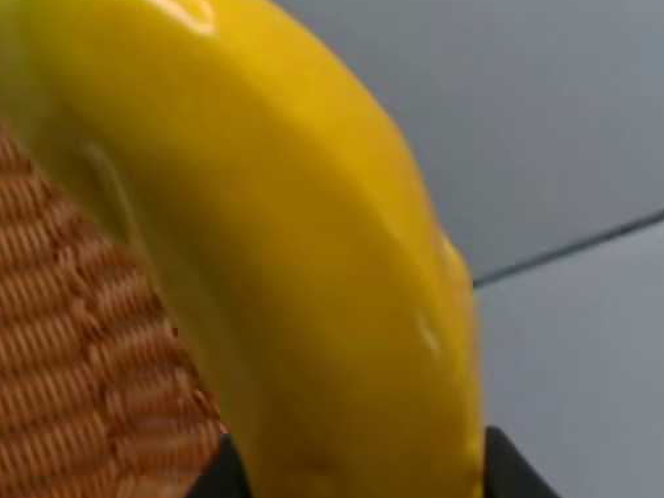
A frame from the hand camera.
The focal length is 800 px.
please estimate depth for the surface at (372, 378)
A rough figure will do.
8 centimeters
How far does the camera sit from the banana at (282, 231)? A rough figure will do.
8 centimeters
Next, the distance between the surface at (372, 378) and the banana at (282, 231). A rough figure will do.
2 centimeters
Compute the depth difference, the surface at (625, 287) minus the surface at (370, 265). A rough figure will do.
56 centimeters
ok so the surface at (117, 189) and the surface at (183, 432), which one is further away from the camera in this shot
the surface at (183, 432)
Less than 20 centimeters from the camera: is that where the surface at (336, 276) is?
yes
